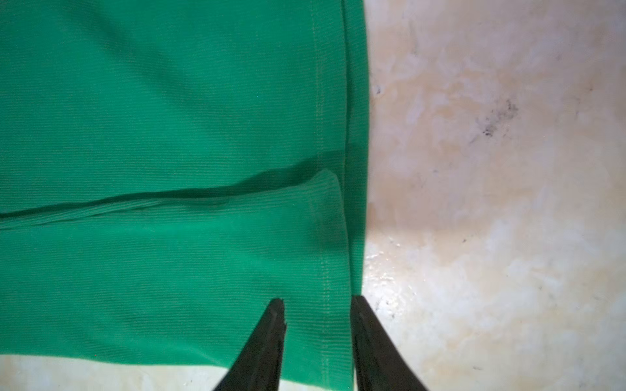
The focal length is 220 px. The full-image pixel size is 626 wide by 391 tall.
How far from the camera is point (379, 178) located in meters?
0.127

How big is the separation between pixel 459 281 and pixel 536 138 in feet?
0.281

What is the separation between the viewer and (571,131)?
11.7 cm

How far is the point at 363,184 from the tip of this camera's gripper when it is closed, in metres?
0.069

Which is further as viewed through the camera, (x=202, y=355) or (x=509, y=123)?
(x=202, y=355)

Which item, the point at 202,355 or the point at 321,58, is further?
the point at 202,355

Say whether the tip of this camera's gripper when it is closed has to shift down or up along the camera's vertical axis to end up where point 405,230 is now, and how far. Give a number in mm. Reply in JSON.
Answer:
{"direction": "up", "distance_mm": 29}

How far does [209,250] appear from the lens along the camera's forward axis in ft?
0.437

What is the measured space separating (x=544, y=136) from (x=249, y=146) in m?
0.162

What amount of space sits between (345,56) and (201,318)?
171 millimetres

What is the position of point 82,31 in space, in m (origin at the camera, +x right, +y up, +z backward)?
(-0.130, 0.083, -0.122)

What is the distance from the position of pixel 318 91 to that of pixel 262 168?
0.167ft

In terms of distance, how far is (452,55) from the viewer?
0.383ft

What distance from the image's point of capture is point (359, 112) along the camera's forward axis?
4.81 inches

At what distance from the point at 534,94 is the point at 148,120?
21.3 centimetres

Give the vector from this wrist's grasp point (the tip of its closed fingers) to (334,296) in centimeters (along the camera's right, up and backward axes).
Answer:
(1.1, -0.8, -3.4)

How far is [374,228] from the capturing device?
0.431 feet

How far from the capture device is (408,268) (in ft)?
0.437

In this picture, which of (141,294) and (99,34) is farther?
(141,294)

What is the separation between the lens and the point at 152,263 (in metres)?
0.138

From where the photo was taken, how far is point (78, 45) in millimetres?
123

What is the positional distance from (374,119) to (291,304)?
11.3 centimetres

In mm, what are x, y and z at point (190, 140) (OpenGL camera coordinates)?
(-72, 27, -126)

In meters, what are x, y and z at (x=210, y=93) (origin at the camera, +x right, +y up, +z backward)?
(-0.060, 0.051, -0.123)

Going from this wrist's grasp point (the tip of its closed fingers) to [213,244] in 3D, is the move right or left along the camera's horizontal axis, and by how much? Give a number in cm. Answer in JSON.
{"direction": "left", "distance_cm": 6.1}
